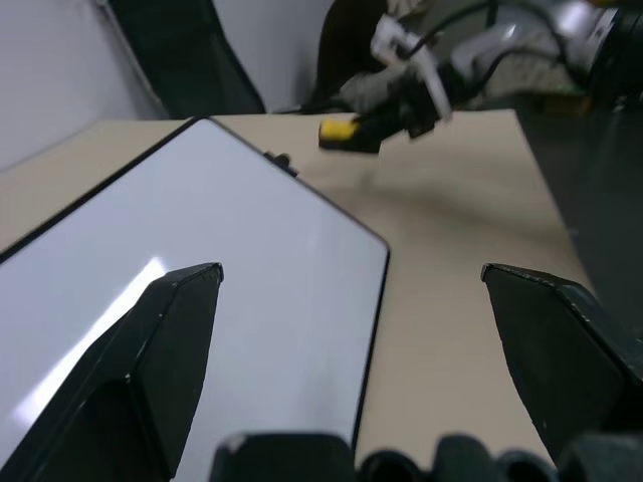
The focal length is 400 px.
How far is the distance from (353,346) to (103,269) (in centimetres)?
15.5

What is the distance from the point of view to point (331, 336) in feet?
0.842

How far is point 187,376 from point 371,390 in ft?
0.586

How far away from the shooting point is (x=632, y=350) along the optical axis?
0.061m

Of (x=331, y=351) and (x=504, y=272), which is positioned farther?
(x=331, y=351)

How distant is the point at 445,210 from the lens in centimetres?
38.4

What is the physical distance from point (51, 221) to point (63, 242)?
1.5 centimetres

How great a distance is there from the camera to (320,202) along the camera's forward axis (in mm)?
334

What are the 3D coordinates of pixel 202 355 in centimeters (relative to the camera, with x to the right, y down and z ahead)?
(-2.6, 2.5, 8.7)

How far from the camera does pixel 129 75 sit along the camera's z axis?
99.8cm

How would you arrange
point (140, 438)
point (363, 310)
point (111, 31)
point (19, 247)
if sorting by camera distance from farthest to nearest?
point (111, 31) > point (363, 310) > point (19, 247) > point (140, 438)

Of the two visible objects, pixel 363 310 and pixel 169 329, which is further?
pixel 363 310

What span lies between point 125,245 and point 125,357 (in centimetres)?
18.5

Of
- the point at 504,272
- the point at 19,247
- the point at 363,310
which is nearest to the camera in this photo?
the point at 504,272

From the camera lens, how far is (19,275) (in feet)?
0.609

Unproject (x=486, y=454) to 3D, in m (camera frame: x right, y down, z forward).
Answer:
(0.023, 0.030, 0.054)

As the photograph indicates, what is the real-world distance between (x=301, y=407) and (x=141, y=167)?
0.592ft

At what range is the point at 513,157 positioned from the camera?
461mm

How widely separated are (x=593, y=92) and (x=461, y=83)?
0.106 metres

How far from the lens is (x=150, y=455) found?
0.064 metres

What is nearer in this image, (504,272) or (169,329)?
(169,329)

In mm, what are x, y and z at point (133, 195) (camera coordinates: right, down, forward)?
(-117, -29, 245)

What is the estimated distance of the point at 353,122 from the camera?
1.339ft
